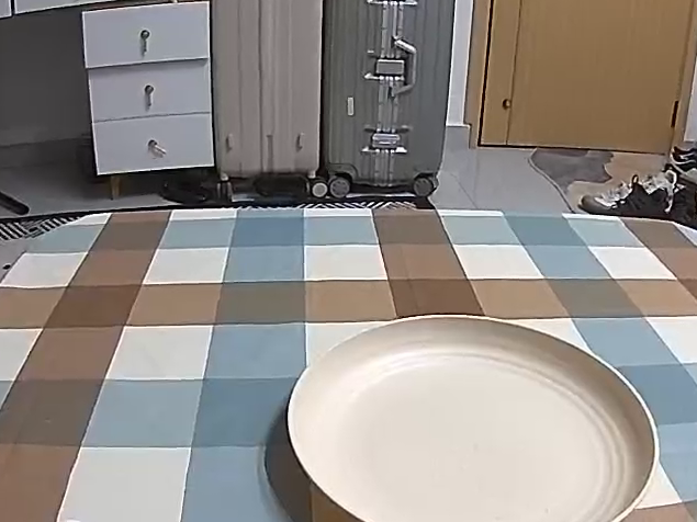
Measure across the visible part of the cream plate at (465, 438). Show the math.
Physical size: about 19.6 cm
Opposite edges: (289, 411), (652, 468)
Size in the image = sqrt((652 - 289)^2 + (468 - 411)^2) = 367 px
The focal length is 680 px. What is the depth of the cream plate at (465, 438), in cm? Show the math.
Depth = focal length * physical size / size in the image = 680 * 19.6 / 367 = 36.3 cm
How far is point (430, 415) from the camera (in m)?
0.387
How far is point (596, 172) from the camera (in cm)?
237.2
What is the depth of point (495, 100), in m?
2.426
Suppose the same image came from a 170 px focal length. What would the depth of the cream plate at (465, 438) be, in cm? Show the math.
Depth = focal length * physical size / size in the image = 170 * 19.6 / 367 = 9.1 cm
